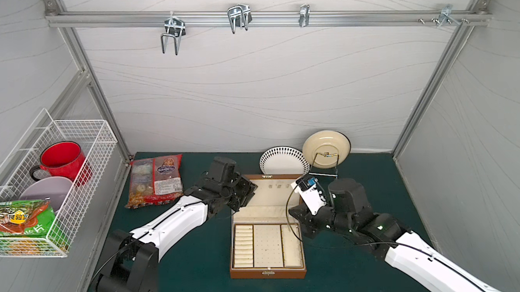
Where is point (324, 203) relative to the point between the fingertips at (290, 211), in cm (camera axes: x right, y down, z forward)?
7.4, -2.6, -7.0
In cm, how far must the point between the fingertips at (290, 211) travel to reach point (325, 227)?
13.0
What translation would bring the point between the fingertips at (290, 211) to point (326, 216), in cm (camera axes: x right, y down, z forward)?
6.7, 0.0, -11.6
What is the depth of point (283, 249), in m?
0.892
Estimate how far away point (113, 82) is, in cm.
99.7
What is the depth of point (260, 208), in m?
0.934
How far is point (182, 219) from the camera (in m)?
0.569
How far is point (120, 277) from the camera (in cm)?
48.5
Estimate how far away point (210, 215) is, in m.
0.666
